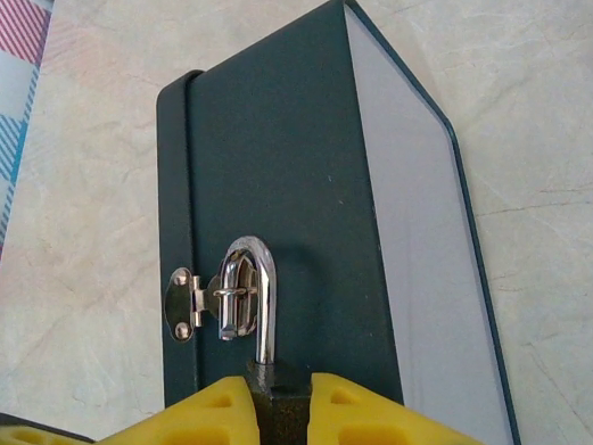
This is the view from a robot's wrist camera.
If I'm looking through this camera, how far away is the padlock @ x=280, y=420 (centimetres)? That's 7.5 cm.
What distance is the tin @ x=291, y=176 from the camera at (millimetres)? That's 125 mm.
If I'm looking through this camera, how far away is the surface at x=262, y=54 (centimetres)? 13.8 cm, roughly.
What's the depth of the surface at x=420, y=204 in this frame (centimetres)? The surface at x=420, y=204 sits about 14.9 cm away.
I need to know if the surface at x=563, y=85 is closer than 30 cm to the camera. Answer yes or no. Yes.
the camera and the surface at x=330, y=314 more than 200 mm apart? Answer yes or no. No.
